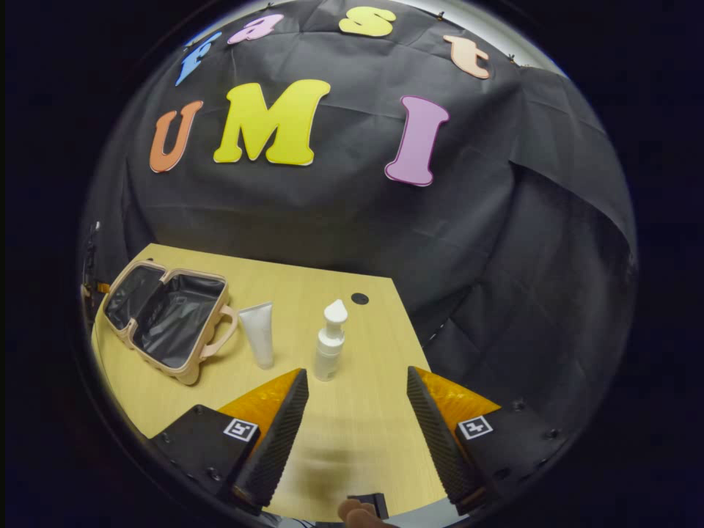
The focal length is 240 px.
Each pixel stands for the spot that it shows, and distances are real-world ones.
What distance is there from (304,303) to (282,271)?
0.562ft

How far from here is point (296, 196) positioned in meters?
0.682

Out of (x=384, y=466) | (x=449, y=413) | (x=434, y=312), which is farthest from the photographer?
(x=434, y=312)

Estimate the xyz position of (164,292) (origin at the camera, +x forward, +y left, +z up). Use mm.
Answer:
(412, 418, -60)

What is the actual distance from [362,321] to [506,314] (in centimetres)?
57.2

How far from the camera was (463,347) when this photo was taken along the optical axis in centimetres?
91.6

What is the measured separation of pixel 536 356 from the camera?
59.6 cm

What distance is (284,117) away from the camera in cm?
55.5

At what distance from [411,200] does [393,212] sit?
0.074 meters

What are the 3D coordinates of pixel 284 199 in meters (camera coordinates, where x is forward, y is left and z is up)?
(0.682, 0.201, 0.222)

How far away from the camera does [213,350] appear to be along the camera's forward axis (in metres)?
0.339

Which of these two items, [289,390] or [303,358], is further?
[303,358]

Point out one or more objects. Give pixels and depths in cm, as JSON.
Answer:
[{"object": "white pump bottle", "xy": [330, 353], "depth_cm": 35.4}, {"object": "white tube", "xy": [258, 334], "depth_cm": 32.7}, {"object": "table", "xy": [357, 433], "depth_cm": 31.0}, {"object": "open suitcase", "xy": [170, 319], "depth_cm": 38.5}]

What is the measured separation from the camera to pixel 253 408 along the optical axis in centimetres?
8.7

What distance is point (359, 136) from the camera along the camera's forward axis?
0.608m

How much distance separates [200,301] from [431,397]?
53.0 centimetres

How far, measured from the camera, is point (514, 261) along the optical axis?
74.4 centimetres

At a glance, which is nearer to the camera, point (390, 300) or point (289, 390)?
point (289, 390)
